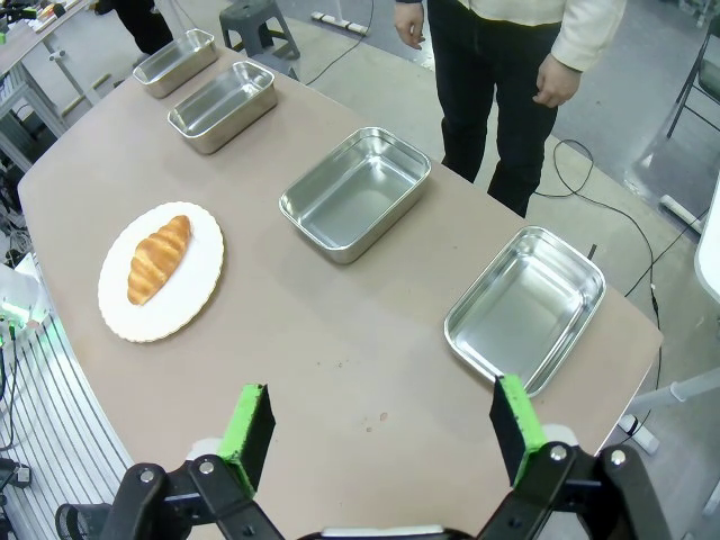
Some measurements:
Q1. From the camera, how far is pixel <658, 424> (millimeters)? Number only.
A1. 1113

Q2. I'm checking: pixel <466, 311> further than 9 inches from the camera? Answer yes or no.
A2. Yes

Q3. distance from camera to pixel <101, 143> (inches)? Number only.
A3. 28.5

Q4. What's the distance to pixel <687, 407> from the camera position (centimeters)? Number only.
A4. 111.0

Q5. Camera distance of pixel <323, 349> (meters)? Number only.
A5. 0.481

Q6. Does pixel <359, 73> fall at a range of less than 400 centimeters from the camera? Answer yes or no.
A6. Yes

